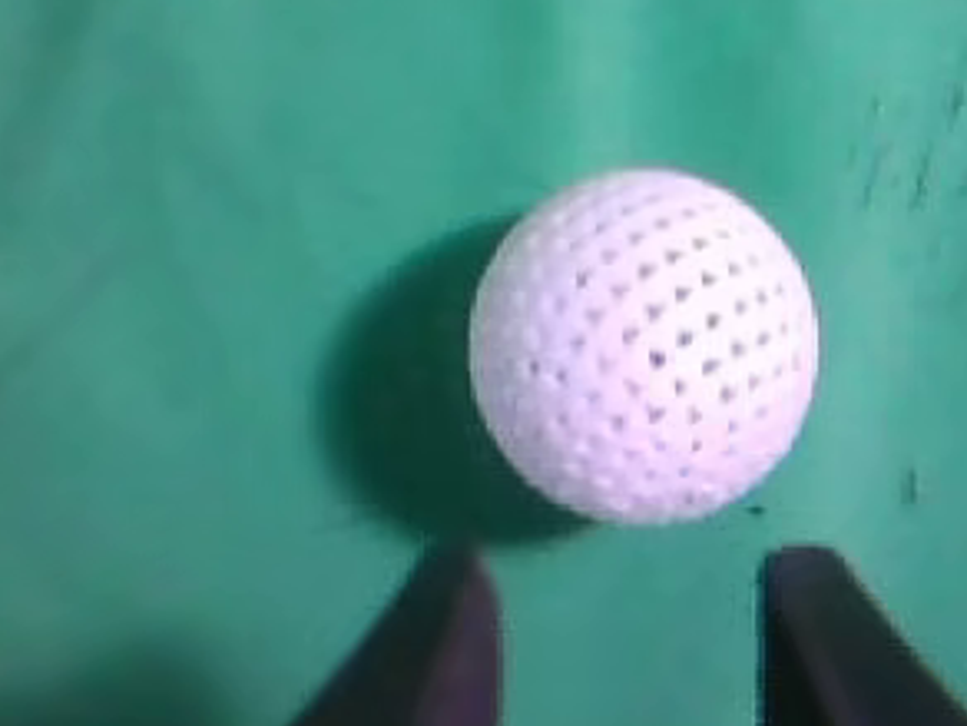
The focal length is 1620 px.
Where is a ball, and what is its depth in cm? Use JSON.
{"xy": [647, 349], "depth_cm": 17.2}
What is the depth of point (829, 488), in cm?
21.0
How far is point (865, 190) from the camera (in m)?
0.21
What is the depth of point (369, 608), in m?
0.21
